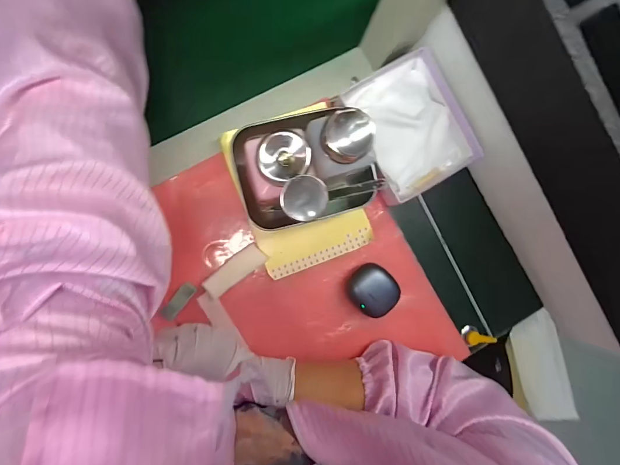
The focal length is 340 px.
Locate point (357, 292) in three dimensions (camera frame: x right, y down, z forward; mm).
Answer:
(51, 64, 357)

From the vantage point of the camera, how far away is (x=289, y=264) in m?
0.368

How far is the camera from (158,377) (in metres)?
0.144

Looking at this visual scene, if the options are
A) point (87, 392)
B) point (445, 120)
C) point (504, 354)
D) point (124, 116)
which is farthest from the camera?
point (504, 354)

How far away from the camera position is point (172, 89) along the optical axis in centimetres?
38.5

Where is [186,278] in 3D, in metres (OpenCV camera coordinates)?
(-0.130, 0.049, 0.352)

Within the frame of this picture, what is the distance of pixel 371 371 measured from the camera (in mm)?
342

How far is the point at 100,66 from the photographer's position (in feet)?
0.787

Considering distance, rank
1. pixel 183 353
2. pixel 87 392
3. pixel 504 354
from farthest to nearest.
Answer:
pixel 504 354 → pixel 183 353 → pixel 87 392

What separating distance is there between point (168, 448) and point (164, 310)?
0.231 meters

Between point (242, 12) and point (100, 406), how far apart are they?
436mm

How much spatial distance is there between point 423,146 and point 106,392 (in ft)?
1.143

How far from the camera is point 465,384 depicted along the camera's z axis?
0.314 m

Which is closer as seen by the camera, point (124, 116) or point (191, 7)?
point (124, 116)

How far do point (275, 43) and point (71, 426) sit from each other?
1.449ft

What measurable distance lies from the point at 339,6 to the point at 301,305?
372 millimetres

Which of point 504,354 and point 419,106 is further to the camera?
point 504,354

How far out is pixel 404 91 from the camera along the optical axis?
37.0 cm

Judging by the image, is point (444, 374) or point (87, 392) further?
point (444, 374)

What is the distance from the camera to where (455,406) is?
1.004 ft

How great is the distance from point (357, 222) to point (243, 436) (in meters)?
0.230

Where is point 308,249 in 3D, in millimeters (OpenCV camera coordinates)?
(-1, 18, 373)

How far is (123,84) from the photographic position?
25.2 centimetres
